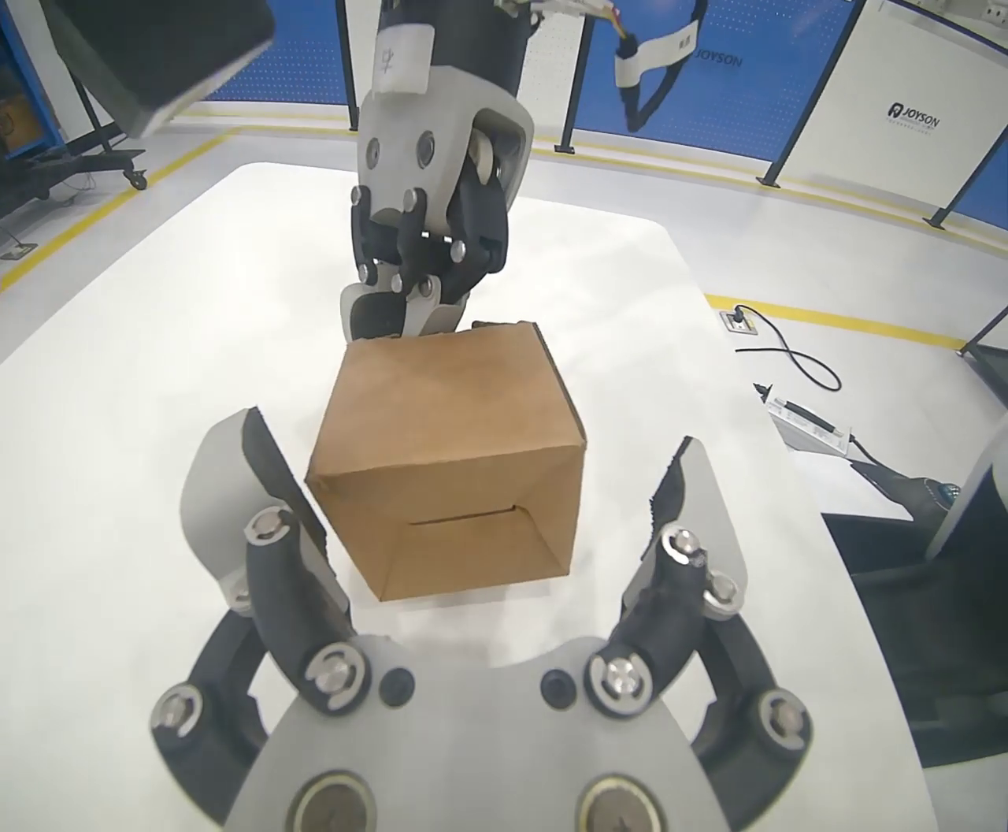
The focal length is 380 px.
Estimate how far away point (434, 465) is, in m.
0.113
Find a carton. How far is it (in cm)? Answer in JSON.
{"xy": [450, 440], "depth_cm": 11.7}
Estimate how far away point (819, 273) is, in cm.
178.2
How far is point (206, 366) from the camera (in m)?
0.268
